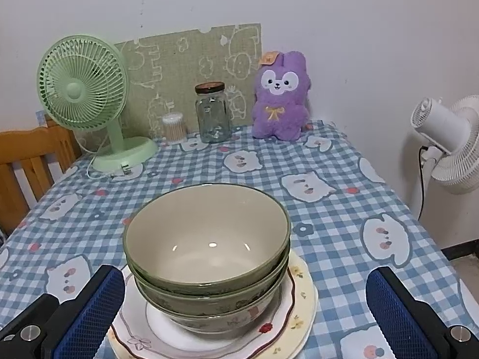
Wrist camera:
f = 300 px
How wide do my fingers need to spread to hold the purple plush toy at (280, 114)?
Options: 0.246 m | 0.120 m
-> 0.120 m
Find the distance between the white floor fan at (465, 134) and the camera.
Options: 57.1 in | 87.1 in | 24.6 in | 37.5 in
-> 24.6 in
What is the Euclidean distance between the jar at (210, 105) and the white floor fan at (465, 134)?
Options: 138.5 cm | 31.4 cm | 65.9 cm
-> 65.9 cm
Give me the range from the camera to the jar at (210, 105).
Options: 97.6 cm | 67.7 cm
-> 67.7 cm
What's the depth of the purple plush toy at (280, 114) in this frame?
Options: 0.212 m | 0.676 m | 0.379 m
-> 0.676 m
